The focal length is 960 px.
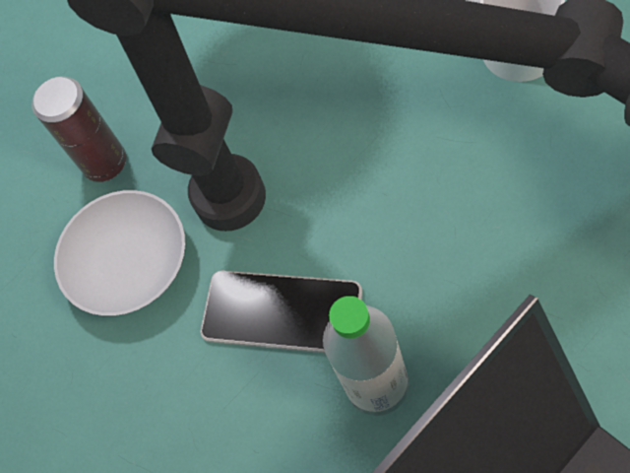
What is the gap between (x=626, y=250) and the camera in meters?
0.919

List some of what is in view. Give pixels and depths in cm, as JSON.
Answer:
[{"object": "can", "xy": [79, 128], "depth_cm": 96.2}, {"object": "bowl", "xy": [119, 252], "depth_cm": 101.1}, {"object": "bottle", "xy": [365, 357], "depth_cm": 76.4}, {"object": "phone", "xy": [272, 309], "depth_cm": 94.9}]

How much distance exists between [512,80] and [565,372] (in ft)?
1.208

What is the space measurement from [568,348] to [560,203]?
150mm

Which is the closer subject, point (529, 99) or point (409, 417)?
point (409, 417)

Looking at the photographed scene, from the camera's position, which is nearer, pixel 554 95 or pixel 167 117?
pixel 167 117

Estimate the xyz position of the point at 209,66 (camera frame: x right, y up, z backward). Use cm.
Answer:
(-12.1, 19.4, -109.9)

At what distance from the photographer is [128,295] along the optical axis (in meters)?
0.988

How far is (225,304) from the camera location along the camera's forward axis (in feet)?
3.149

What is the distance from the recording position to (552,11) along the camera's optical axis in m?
1.006

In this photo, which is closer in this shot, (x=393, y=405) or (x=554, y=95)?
(x=393, y=405)

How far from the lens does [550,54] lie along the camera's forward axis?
0.804 m

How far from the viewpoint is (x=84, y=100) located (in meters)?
0.952

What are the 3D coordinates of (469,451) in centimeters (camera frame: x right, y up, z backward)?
(11.7, -16.4, -73.2)

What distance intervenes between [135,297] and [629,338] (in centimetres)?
48.5

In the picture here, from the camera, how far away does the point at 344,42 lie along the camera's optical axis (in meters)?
1.080

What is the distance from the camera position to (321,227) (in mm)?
987

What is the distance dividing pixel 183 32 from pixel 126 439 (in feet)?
1.572
